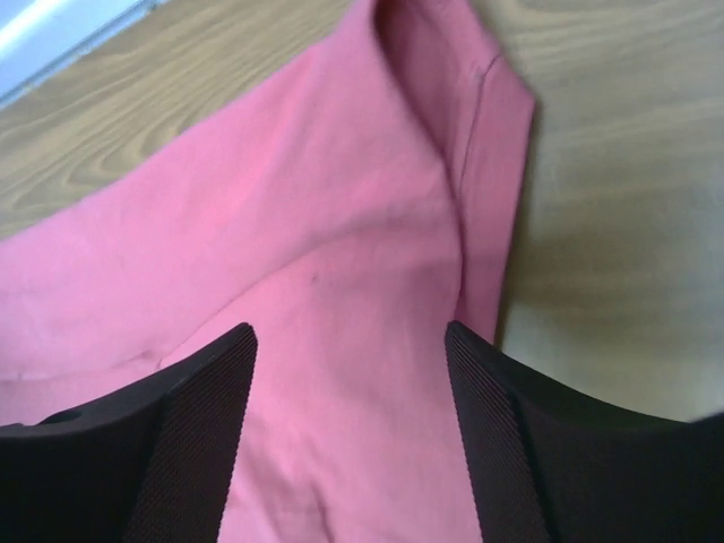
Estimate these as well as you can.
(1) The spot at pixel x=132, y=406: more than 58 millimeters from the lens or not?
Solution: Yes.
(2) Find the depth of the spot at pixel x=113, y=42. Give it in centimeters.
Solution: 24.8 centimeters.
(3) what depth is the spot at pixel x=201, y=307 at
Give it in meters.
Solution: 0.256 meters.
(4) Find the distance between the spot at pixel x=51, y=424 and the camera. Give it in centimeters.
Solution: 6.9 centimeters.
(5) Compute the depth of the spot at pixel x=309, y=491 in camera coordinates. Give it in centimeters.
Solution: 23.9 centimeters.
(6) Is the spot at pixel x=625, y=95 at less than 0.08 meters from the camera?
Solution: No.
